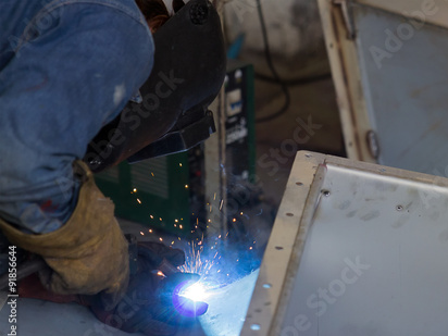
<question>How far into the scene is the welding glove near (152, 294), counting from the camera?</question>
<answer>1.55 m</answer>
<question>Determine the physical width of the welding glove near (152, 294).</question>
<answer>0.14 m</answer>
